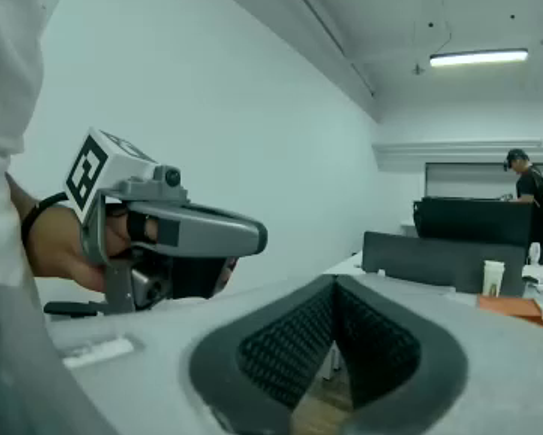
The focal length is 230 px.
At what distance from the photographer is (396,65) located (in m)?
2.79

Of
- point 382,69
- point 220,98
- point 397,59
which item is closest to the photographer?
point 220,98

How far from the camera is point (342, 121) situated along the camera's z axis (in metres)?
2.64

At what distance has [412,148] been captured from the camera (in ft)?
10.41

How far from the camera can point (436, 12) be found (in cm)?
151.1

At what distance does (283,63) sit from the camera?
1758 millimetres

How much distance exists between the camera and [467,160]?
2901mm

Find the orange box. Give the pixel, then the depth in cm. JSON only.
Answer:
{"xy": [512, 306], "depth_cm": 56.8}

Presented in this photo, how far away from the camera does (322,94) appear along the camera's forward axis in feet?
7.45

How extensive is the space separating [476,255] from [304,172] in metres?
1.62

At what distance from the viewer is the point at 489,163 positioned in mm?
2733

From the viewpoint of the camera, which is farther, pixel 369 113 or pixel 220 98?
pixel 369 113

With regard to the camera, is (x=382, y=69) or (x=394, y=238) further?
(x=382, y=69)

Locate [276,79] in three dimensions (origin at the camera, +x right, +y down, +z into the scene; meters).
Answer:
(-0.015, -1.158, 1.721)

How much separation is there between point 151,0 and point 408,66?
3714mm

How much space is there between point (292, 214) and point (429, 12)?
9.684 feet

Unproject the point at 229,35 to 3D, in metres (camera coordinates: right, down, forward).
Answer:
(-0.381, -1.244, 1.326)

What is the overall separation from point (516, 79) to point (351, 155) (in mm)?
3329
